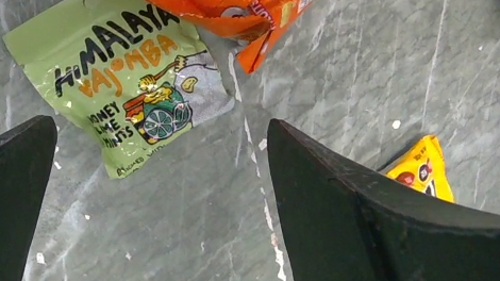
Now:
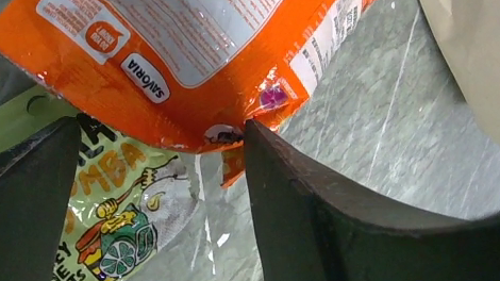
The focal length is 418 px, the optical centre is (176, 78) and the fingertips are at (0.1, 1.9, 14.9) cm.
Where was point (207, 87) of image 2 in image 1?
out of view
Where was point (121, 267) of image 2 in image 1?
[162, 131]
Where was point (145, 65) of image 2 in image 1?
out of view
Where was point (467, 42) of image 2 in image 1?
out of view
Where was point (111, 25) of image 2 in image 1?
out of view
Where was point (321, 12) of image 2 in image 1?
out of view
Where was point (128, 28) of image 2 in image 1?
out of view
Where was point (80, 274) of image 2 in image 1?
[128, 130]
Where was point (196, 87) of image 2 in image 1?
out of view
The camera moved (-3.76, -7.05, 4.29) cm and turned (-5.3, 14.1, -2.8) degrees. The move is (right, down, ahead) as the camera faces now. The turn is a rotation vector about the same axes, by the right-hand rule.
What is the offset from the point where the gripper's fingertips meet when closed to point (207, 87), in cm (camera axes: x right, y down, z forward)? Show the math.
In image 1: out of view, so can't triangulate
Estimated depth ≈ 14.5 cm
Right of the camera = (x − centre x) × depth / focal length = (207 − 176) × 14.5 / 418 = 1.1 cm
Down from the camera = (y − centre y) × depth / focal length = (87 − 78) × 14.5 / 418 = 0.3 cm
Offset = (right, down, depth) − fingertips = (1.1, 0.3, 14.5) − (0.1, 1.9, 14.9) = (1.0, -1.6, -0.4) cm
Between the fingers? maybe
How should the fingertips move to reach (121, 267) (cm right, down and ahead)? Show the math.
In image 1: (162, 131)
Lens distortion: small
With the camera's turn undone = (162, 131) rotated by (5.3, -14.1, 2.8) degrees = (55, 90)
Parallax in y = 90 − 267 = -177 px
Pixels from centre = 90 − 78 = 12 px
Depth = (focal length × move down − pixels from centre × move ahead) / parallax = (418 × (-7.05) − 12 × 4.29) / (-177) = (-2946.9 − 51.48) / (-177) = -2998.38 / (-177) = 16.9 cm
Right of the camera = (x − centre x) × depth / focal length = (121 − 176) × 16.9 / 418 = -2.2 cm
Down from the camera = (y − centre y) × depth / focal length = (267 − 78) × 16.9 / 418 = 7.6 cm
Offset = (right, down, depth) − fingertips = (-2.2, 7.6, 16.9) − (0.1, 1.9, 14.9) = (-2.3, 5.7, 2.0) cm
Between the fingers? no
